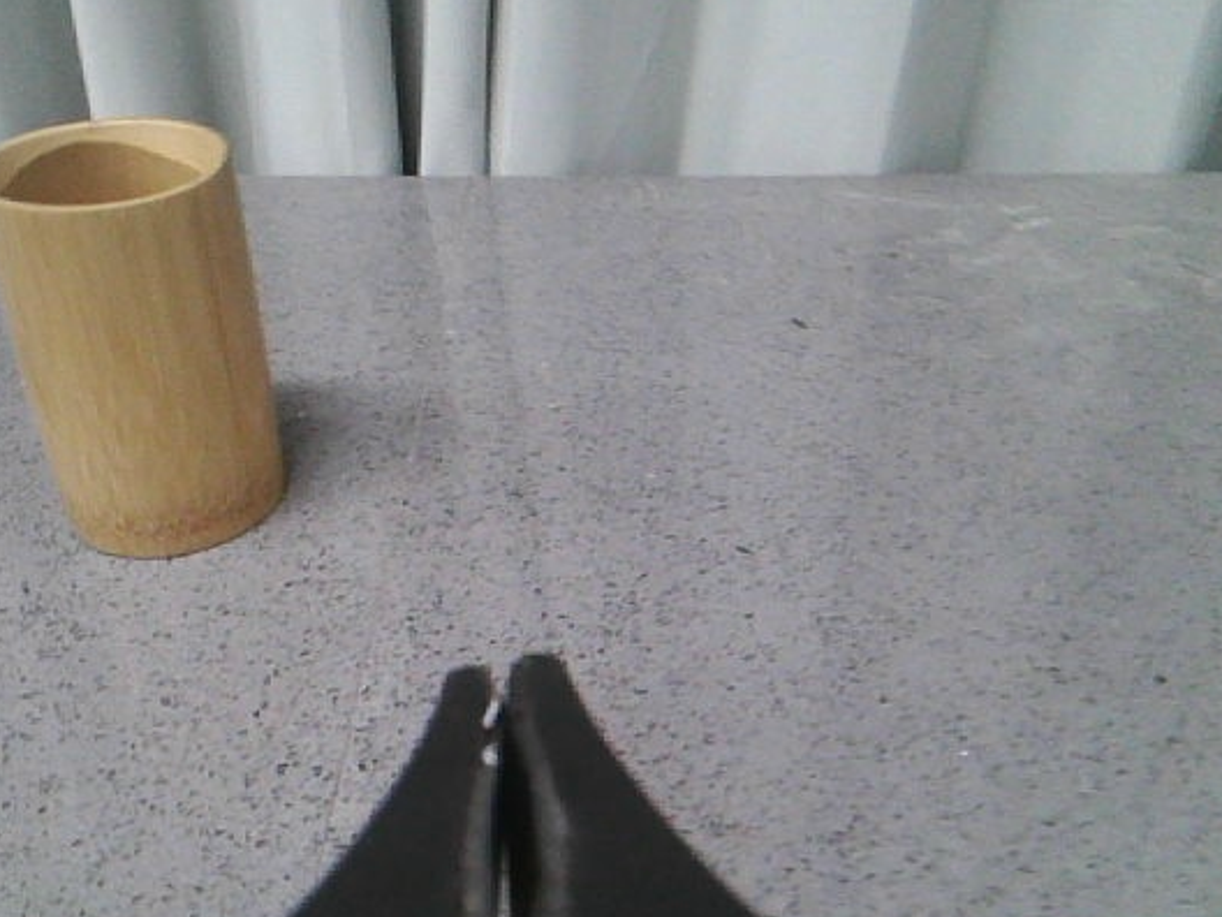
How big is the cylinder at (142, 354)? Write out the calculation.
Real size ≈ 14.8 cm
Edges: (85, 123), (192, 550)
Size in the image = sqrt((192 - 85)^2 + (550 - 123)^2) = 440 px
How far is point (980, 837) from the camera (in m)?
0.292
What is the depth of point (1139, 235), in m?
0.603
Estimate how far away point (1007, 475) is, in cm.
42.5
